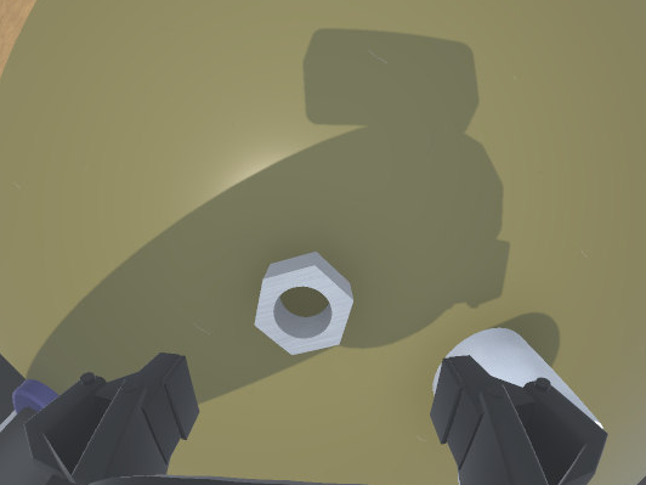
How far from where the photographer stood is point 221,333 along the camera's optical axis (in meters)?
0.156

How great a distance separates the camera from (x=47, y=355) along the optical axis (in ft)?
0.542

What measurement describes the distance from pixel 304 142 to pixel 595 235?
7.01 inches

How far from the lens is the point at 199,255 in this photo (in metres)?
0.146

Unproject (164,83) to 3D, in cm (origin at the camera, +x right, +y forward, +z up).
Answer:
(-7.5, 12.4, 7.7)

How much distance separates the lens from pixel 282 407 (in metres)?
0.169

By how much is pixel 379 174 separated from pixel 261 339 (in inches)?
3.97

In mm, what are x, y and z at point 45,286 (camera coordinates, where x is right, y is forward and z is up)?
(-184, 151, -26)

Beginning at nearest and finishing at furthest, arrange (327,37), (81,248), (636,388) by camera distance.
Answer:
(327,37) < (81,248) < (636,388)

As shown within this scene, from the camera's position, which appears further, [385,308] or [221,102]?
[385,308]

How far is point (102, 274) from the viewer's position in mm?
148

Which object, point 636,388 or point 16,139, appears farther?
point 636,388

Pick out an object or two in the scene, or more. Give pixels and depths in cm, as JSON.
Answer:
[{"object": "nut", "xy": [293, 325], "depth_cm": 14.3}]

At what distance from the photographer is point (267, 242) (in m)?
0.144

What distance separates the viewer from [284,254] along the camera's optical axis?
14.5 cm

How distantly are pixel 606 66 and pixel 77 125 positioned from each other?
0.309m

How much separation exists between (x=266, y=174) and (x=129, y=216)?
7.6cm

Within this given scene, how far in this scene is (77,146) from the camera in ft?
0.427
